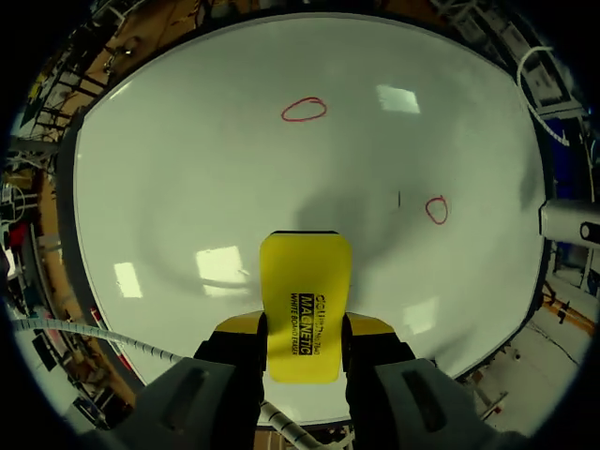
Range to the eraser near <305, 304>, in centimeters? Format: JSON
{"estimate_cm": 9.3}
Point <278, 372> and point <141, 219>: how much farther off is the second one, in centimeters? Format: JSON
{"estimate_cm": 5.9}
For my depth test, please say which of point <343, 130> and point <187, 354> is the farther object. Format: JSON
{"estimate": "point <187, 354>"}
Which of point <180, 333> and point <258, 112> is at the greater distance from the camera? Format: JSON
{"estimate": "point <180, 333>"}
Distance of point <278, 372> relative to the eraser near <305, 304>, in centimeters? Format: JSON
{"estimate_cm": 5.4}
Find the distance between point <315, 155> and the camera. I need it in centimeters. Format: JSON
{"estimate_cm": 15.5}
